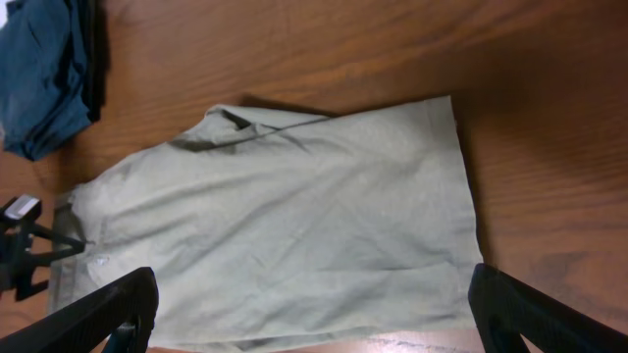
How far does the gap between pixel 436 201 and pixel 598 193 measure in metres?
0.108

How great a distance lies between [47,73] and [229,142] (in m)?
0.383

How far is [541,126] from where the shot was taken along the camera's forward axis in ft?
0.797

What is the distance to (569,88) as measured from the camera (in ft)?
0.779

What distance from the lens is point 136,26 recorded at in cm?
51.4

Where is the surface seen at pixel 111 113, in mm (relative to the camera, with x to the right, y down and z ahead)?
(-325, -101, 513)

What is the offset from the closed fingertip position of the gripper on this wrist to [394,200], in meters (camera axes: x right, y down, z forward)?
(0.076, -0.012, 0.192)

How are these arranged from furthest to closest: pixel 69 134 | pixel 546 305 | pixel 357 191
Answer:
pixel 69 134, pixel 357 191, pixel 546 305

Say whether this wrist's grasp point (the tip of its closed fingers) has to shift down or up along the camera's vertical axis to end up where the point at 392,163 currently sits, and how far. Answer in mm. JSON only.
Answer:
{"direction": "up", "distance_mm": 46}

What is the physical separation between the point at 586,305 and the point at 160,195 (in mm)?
428

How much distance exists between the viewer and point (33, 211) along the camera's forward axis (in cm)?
46.8

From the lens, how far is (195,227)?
1.257 ft

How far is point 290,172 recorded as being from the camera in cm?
34.0

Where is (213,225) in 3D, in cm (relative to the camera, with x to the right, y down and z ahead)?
(-11.5, 5.9, 37.4)

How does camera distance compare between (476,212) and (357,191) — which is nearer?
(476,212)

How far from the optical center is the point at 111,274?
17.24 inches

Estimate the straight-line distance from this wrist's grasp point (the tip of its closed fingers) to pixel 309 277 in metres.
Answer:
0.229

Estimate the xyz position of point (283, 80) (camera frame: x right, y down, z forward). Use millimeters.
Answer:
(-32, -108, 363)

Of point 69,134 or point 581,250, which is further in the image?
point 69,134

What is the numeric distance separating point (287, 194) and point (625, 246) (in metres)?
0.269

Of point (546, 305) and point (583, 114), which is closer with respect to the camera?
point (546, 305)

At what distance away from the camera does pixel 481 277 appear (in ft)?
0.297

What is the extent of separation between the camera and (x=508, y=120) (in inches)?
9.98

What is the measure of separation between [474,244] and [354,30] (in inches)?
9.25

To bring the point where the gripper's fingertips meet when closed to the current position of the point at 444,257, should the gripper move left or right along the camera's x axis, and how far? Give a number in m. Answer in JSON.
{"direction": "right", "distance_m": 0.110}

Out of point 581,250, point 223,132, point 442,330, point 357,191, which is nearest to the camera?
point 581,250

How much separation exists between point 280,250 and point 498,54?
27.0cm
